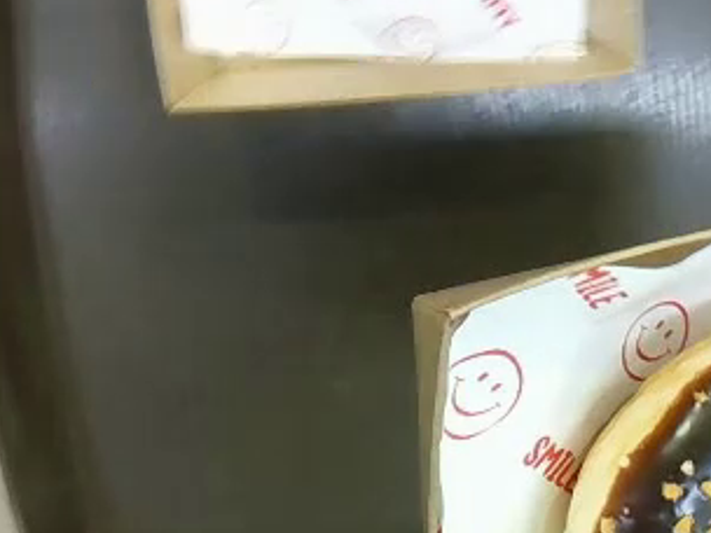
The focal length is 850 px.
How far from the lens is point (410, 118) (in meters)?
0.266

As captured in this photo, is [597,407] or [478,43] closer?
[597,407]

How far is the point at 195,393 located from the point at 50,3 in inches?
5.67

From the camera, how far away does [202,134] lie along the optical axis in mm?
272

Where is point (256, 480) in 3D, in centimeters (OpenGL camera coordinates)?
(-3.7, -7.7, -30.1)

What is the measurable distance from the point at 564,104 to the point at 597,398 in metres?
0.138

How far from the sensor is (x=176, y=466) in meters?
0.302

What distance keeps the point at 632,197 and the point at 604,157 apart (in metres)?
0.016

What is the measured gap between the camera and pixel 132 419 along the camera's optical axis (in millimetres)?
299

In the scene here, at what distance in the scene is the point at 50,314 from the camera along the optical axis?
0.953 ft

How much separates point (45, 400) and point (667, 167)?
0.761 feet

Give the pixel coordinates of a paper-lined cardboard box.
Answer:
(494, 400)

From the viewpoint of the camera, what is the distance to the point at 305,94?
23.5 cm

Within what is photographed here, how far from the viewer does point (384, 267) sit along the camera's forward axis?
27.8 centimetres

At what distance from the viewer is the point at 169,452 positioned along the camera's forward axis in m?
0.301

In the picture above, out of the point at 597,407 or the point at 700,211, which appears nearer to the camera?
the point at 597,407

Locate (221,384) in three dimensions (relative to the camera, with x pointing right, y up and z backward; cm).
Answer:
(-4.8, -4.0, -29.2)
